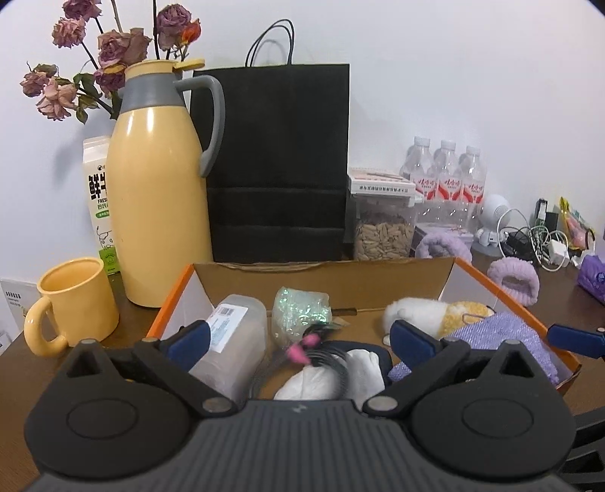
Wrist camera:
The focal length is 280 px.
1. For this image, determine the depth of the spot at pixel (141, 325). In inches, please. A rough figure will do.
12 in.
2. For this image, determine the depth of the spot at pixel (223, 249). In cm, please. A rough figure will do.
47 cm.
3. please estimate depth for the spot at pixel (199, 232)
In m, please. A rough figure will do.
0.35 m.
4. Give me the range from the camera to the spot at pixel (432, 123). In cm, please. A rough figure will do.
49 cm.
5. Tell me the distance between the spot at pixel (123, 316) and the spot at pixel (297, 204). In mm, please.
306 mm.
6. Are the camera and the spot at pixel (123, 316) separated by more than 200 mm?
Yes.
